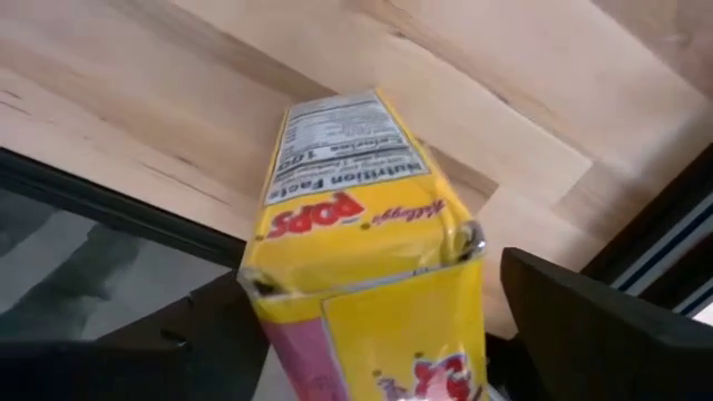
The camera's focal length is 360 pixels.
**Question:** Which way should the end effector shift to line up with the yellow cereal box at <360, 271>, left or right? Reply in plain English.
**Answer:** Confirmed: left.

